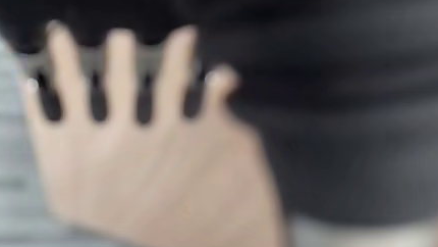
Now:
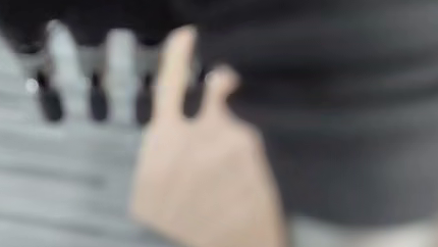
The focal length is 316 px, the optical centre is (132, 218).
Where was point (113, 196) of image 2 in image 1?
[35, 198]
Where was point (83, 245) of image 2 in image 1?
out of view
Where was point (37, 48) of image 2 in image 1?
on the gripper
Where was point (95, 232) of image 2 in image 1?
[19, 239]
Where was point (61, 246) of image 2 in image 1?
out of view
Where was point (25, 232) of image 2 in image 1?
out of view
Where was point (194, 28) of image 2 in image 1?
on the gripper
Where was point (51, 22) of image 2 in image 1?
on the gripper
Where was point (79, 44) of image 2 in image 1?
on the gripper
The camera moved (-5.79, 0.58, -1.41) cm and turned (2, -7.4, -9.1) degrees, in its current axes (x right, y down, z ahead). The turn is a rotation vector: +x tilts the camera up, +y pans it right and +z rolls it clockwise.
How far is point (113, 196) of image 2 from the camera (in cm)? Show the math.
Same point in image 1: (35, 198)
Lens distortion: small
Without the rotation = (35, 198) rotated by (-2, 7.4, 9.1) degrees = (82, 198)
Parallax in x = 82 − 113 = -31 px
Pixels from centre = 82 − 132 = -50 px
Depth = (focal length × move right − pixels from centre × move ahead) / parallax = (316 × (-5.79) − (-50) × (-1.41)) / (-31) = (-1829.64 − 70.5) / (-31) = -1900.14 / (-31) = 61.3 cm
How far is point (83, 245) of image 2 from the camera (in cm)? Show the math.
Same point in image 1: out of view, so can't triangulate
Depth ≈ 56.0 cm
